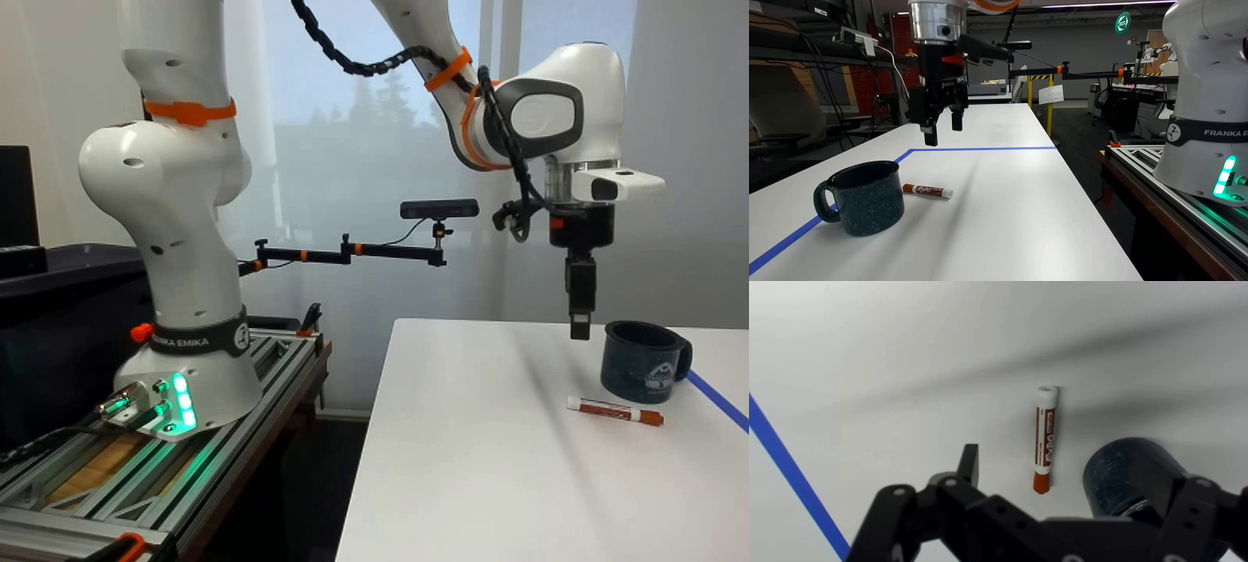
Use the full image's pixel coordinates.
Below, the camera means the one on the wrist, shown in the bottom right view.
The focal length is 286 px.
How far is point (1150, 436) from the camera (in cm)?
29.1
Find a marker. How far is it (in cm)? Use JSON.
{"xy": [1045, 437], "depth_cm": 28.3}
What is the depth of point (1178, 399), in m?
0.27
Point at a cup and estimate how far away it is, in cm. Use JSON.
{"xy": [1111, 472], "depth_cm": 25.8}
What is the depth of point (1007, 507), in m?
0.09
